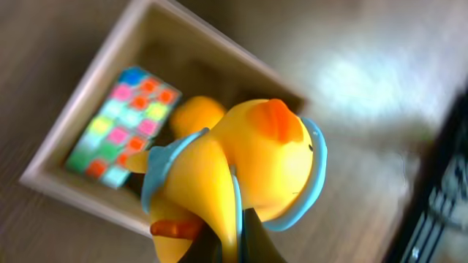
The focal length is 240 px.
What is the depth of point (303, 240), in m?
0.357
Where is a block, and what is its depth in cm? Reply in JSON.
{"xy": [123, 126], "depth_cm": 24.3}
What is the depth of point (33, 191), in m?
0.276
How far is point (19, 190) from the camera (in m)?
0.273
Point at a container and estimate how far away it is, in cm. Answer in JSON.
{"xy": [73, 125], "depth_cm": 20.8}
